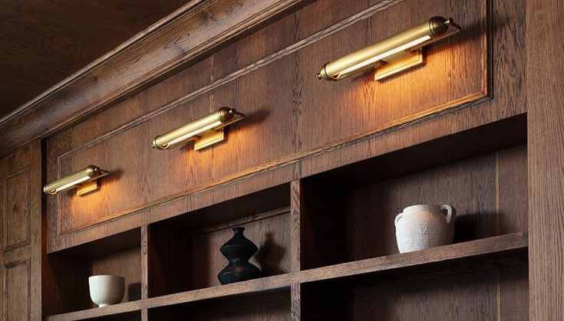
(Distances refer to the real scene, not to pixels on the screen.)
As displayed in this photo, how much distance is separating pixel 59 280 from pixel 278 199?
150 cm

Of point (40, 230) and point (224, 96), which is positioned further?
point (40, 230)

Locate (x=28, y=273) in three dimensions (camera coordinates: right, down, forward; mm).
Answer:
(-1181, 528, 3951)

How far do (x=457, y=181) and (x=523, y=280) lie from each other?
0.35 m

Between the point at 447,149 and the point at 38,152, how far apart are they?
2365mm

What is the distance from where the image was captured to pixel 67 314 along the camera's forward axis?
3.61 meters

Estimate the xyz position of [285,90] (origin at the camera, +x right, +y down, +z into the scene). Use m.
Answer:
(0.01, -0.23, 2.72)

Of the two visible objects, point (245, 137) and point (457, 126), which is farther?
point (245, 137)

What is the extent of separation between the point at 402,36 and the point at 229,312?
1397 mm

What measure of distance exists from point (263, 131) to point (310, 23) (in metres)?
0.38

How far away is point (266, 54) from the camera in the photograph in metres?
2.82

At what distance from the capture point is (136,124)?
343cm

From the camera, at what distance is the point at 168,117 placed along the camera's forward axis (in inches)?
128

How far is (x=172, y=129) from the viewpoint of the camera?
3.16 m

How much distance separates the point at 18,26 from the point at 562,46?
2102 millimetres

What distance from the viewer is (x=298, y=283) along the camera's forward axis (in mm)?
2512

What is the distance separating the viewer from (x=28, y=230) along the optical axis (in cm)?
400

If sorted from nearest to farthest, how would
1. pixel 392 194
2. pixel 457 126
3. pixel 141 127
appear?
pixel 457 126 → pixel 392 194 → pixel 141 127

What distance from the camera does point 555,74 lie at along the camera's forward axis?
189 cm

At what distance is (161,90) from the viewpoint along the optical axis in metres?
3.32

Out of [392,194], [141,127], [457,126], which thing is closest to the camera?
[457,126]

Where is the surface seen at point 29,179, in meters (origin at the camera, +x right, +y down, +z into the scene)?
(-1.21, 0.09, 4.06)

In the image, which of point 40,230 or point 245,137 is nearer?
point 245,137
